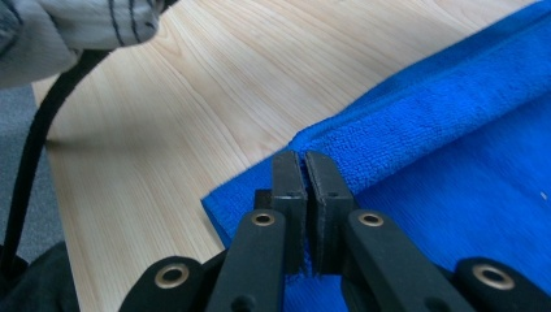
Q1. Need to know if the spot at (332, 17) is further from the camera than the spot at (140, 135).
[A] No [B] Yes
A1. B

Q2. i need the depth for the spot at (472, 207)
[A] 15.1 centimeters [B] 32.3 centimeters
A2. A

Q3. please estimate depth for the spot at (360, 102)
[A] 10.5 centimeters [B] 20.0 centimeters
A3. B

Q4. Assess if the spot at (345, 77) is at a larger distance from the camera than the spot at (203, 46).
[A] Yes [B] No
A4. B

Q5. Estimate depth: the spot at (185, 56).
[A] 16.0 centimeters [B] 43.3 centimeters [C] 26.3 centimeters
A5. C

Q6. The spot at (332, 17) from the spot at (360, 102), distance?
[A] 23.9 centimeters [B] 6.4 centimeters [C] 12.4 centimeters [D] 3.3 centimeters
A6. C

